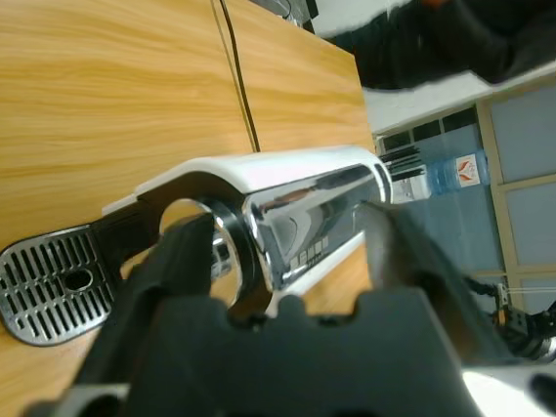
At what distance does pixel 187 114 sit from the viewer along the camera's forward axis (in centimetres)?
38.5

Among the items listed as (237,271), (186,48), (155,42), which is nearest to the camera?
(237,271)

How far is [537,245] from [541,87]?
1272 mm

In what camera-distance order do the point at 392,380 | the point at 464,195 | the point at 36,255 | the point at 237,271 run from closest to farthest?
the point at 392,380 < the point at 237,271 < the point at 36,255 < the point at 464,195

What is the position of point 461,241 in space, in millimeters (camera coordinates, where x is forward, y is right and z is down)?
(2758, 1768, 320)

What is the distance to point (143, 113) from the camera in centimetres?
33.7

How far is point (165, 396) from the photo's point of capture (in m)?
0.04

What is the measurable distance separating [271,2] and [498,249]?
2.74m

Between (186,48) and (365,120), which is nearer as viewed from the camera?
(186,48)

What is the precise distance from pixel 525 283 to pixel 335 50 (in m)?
2.93

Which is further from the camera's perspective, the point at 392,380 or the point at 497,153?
the point at 497,153

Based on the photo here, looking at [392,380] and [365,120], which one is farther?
[365,120]

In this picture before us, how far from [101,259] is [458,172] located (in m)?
2.75

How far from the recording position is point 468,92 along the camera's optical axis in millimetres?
2266

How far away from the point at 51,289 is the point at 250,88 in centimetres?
40.2

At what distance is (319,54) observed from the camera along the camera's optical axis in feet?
2.41

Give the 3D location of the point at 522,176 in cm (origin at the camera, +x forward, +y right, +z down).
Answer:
(237.8, 200.4, -26.4)

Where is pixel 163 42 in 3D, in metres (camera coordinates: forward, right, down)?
(0.379, -0.141, -0.204)

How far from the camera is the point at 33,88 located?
25.8cm

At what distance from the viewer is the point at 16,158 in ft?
0.78

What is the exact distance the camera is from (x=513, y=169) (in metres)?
2.40

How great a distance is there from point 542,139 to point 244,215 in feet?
9.85

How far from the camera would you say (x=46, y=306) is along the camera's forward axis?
0.691 ft
